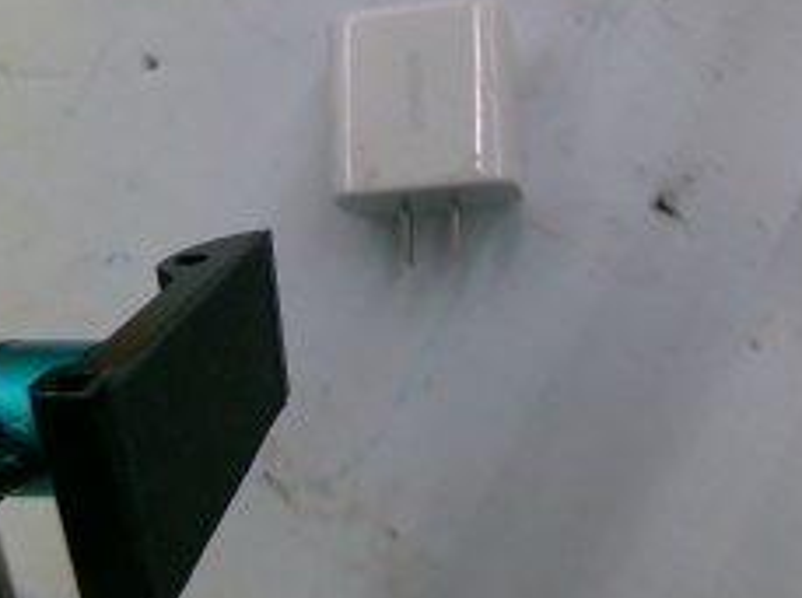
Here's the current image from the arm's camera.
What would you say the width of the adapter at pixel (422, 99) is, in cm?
I'd say 4.5 cm.

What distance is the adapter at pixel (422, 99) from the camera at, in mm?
About 186 mm from the camera.

